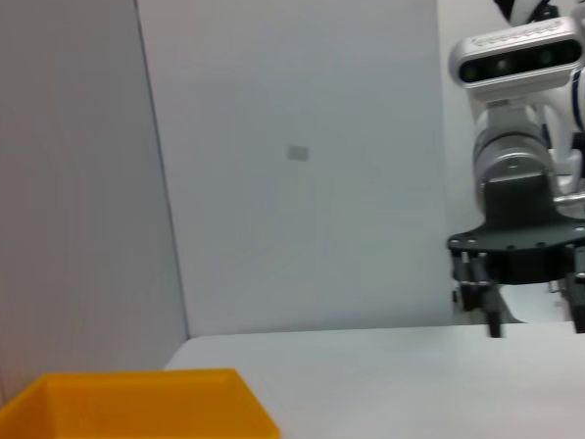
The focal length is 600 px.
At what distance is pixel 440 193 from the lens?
832 mm

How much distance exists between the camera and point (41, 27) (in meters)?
0.589

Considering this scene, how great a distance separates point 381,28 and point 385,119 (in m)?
0.116

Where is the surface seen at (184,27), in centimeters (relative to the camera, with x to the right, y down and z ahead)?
(-14.6, -26.0, 81.7)

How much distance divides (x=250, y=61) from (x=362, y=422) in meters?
0.485

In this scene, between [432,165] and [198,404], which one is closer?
[198,404]

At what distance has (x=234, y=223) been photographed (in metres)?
0.869

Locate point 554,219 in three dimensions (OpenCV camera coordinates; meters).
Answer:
(0.177, 0.000, 0.408)

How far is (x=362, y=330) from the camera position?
2.831 ft

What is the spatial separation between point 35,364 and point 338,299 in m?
0.452

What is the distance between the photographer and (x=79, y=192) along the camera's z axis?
63.6cm

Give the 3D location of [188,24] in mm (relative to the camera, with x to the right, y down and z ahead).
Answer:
(-140, -263, 815)

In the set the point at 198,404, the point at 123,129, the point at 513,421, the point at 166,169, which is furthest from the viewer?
the point at 166,169

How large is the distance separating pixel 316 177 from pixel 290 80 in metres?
0.137

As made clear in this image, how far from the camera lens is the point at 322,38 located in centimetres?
79.6

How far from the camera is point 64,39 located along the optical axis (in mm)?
630

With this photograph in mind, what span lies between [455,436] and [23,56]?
1.785ft

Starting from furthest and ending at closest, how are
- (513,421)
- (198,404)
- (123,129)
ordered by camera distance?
(123,129) > (513,421) > (198,404)

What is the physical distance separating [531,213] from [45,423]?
439 mm

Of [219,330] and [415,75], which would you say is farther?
[219,330]

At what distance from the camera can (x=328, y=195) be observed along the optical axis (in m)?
0.846

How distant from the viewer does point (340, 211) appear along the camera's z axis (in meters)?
0.849
